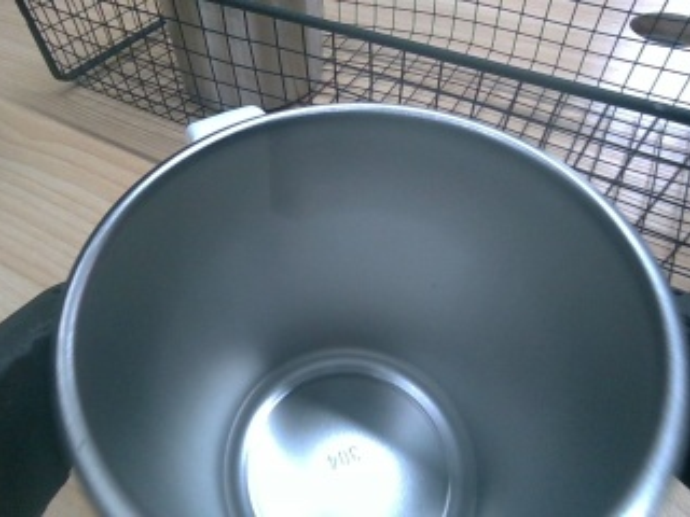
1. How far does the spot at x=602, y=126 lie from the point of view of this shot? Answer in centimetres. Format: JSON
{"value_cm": 26.2}
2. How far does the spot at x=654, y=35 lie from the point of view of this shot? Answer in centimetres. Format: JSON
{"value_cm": 34.6}
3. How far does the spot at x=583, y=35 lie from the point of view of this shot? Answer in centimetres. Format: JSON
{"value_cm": 32.8}
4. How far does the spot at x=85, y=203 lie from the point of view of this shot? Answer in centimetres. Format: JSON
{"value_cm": 22.4}
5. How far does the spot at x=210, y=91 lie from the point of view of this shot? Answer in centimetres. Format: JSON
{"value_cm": 26.0}
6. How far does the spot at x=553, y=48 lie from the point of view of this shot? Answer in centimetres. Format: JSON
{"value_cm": 31.6}
